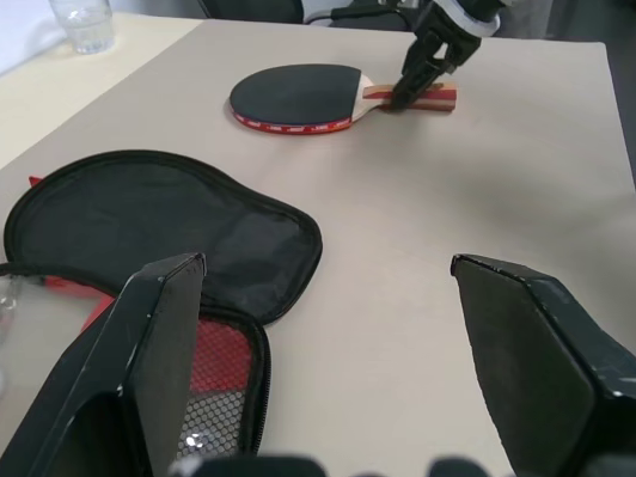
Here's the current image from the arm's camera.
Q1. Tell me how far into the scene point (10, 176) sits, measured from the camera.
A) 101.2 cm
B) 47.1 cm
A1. B) 47.1 cm

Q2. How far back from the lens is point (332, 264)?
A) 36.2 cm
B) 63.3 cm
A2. A) 36.2 cm

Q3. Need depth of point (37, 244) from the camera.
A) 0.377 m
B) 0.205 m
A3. A) 0.377 m

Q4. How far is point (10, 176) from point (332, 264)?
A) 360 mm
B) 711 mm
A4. A) 360 mm

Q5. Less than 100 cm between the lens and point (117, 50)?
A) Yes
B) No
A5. A) Yes

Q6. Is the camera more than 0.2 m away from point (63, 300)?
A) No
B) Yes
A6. B) Yes

